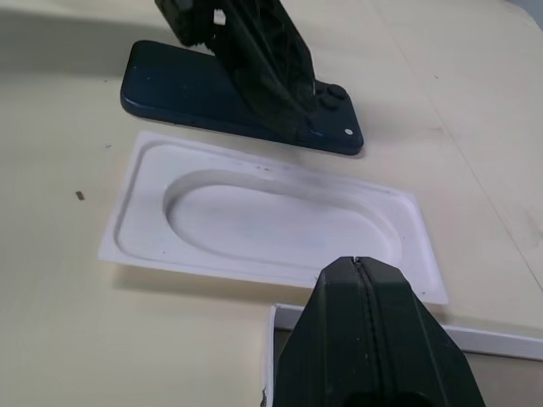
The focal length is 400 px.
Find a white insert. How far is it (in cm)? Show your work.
Pixel: (201, 208)
Edge pixels: (119, 195), (428, 239)
Size in the image = √((428 − 119)² + (239 − 195)²) = 312 px
Real size ≈ 17.7 cm
Depth = focal length × real size / size in the image = 400 × 17.7 / 312 = 22.7 cm
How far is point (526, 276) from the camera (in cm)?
27.7
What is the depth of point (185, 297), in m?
0.183
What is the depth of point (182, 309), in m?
0.179
